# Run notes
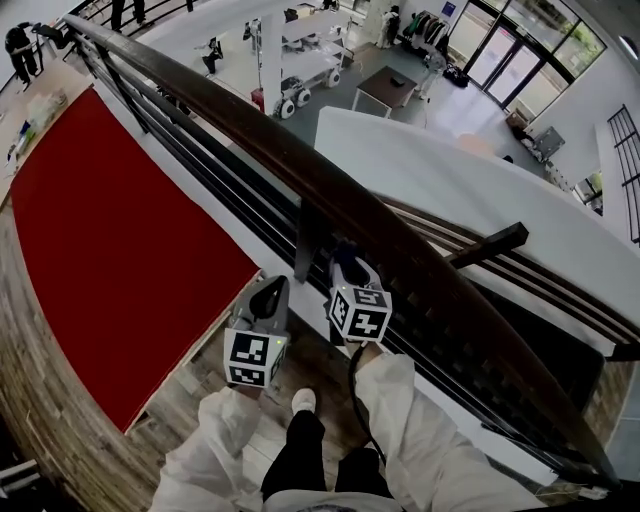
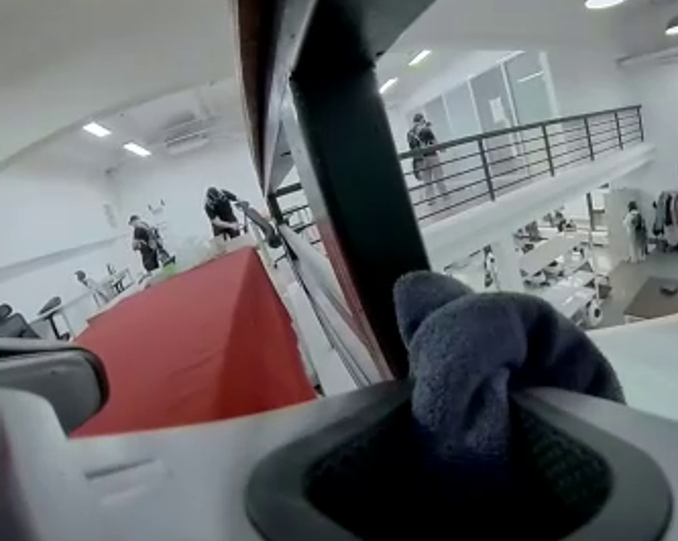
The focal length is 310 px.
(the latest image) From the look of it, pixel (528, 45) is 2.95 m from the camera.
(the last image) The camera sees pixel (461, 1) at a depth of 2.58 m.
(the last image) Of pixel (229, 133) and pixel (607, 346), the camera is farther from pixel (229, 133).
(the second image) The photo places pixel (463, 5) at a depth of 2.61 m.
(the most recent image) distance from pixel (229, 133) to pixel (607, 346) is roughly 7.64 m
